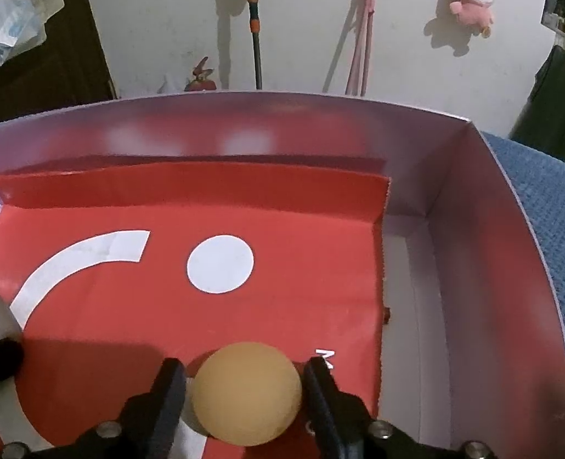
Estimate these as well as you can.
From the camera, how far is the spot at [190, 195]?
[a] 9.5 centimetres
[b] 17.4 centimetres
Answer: b
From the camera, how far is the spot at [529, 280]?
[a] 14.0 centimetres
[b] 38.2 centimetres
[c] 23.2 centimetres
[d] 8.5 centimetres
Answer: d
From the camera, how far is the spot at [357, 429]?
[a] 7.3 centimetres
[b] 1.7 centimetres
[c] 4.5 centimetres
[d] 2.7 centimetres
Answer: a
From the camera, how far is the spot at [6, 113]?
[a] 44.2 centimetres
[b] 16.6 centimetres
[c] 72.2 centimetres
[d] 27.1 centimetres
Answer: c
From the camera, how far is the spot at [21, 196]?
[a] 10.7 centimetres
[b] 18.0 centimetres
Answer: b
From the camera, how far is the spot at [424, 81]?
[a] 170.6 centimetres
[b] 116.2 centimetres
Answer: b
